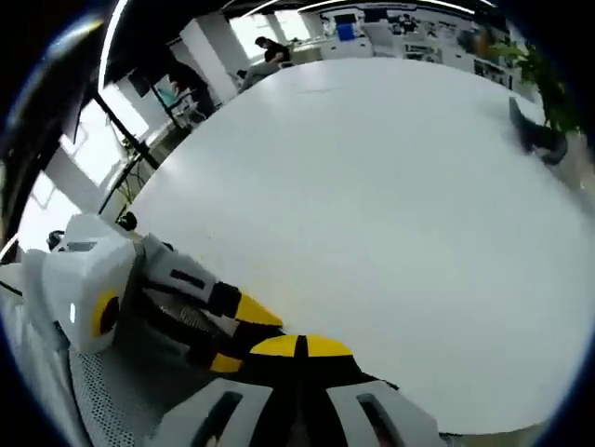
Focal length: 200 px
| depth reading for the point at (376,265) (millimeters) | 166 |
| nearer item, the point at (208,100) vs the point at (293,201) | point at (293,201) |
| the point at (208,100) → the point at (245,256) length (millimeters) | 2420 |
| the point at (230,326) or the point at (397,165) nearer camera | point at (230,326) |
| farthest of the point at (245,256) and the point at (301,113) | point at (301,113) |
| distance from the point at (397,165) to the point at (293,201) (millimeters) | 142 |
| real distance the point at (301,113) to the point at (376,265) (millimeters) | 370 |
